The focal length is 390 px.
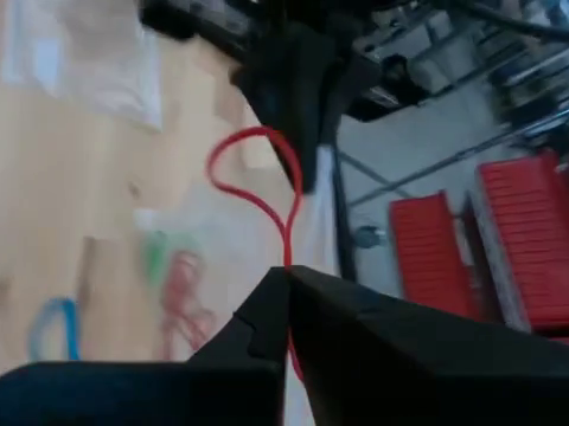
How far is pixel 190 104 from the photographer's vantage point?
45.8 centimetres

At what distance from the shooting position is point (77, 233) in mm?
304

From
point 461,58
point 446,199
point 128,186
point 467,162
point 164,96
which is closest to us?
point 128,186

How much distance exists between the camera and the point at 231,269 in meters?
0.416

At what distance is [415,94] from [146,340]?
0.283 meters

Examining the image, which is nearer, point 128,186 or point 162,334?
point 162,334

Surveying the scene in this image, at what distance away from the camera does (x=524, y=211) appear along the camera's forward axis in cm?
123.9

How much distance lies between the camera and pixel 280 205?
1.708 feet

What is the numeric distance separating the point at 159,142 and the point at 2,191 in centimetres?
16.3

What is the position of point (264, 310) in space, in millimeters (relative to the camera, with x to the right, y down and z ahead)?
(-4, 20, 77)

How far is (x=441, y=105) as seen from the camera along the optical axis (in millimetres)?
3845

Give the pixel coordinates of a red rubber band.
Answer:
(249, 167)

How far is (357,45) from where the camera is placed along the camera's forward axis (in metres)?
0.217

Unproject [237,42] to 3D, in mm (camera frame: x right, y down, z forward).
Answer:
(-25, -91, 202)

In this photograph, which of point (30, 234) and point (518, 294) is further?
point (518, 294)

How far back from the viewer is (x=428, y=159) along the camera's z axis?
328.2 centimetres

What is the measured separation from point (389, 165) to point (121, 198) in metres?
2.541
